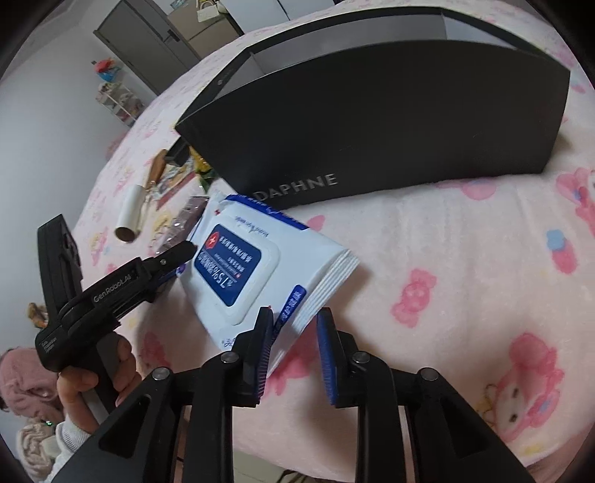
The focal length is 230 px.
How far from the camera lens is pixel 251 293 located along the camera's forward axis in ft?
0.459

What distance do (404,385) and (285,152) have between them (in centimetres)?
14.9

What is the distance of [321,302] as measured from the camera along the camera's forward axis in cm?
12.1

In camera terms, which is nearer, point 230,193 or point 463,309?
point 463,309

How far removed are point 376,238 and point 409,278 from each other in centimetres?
3.6

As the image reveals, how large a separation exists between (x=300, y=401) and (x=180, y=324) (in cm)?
13.2

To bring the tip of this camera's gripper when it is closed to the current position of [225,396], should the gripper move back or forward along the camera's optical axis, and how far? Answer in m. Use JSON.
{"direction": "back", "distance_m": 0.072}

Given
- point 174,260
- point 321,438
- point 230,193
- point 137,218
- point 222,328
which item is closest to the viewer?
point 321,438

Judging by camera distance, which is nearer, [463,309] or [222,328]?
[463,309]

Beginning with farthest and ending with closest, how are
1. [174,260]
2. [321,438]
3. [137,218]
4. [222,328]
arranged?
[137,218] → [174,260] → [222,328] → [321,438]

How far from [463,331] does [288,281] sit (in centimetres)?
10.6

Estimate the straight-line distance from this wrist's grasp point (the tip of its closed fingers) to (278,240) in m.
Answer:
0.048

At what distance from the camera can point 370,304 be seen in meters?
0.127

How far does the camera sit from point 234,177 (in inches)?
6.75

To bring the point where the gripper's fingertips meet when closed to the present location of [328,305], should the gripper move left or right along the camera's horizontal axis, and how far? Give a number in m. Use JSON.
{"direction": "right", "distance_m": 0.021}

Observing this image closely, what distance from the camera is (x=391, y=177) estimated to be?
0.152 metres

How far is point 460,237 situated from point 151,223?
0.368m

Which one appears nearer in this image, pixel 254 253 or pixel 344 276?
pixel 344 276

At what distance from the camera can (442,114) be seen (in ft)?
0.318

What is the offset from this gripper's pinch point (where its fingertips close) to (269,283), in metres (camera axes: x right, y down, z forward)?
(-0.016, -0.019, 0.007)

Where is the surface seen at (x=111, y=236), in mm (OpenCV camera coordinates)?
(-356, -34, 342)

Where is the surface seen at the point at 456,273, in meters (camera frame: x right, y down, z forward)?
(0.096, 0.011, 0.110)

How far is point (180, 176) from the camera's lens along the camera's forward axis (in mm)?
314

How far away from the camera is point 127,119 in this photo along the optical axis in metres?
1.711

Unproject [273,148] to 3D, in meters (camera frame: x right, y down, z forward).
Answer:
(-0.014, -0.072, 0.143)

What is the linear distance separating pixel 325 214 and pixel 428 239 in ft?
0.262

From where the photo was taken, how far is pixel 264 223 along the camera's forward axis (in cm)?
15.6
